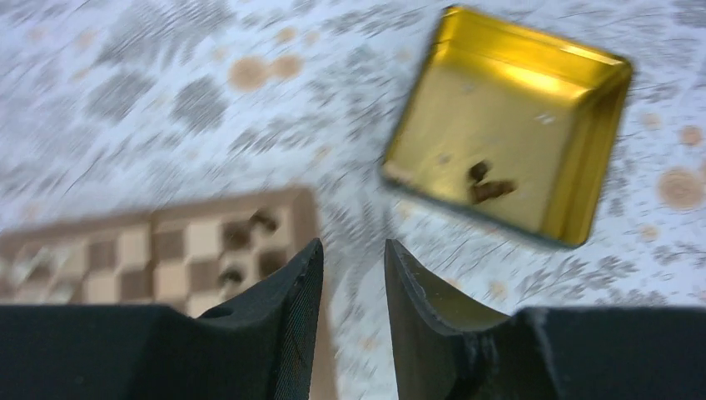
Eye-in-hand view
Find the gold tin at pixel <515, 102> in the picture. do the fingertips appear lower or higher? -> In the picture, the fingertips appear lower than the gold tin at pixel <515, 102>.
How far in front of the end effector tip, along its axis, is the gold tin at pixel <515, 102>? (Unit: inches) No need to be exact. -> Ignoring sideways offset, the gold tin at pixel <515, 102> is ahead of the fingertips along the tool axis by 8 inches.
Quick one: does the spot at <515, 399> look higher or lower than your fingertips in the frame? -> In the frame, the spot at <515, 399> appears lower than the fingertips.
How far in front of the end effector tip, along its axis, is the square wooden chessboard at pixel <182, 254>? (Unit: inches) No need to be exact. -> Ignoring sideways offset, the square wooden chessboard at pixel <182, 254> is ahead of the fingertips along the tool axis by 3 inches.
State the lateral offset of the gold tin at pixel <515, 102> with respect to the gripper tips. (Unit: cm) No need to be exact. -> Laterally, the gold tin at pixel <515, 102> lies away from the gripper tips by 15 centimetres to the right.
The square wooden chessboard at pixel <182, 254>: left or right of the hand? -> The square wooden chessboard at pixel <182, 254> is positioned to the gripper's left.
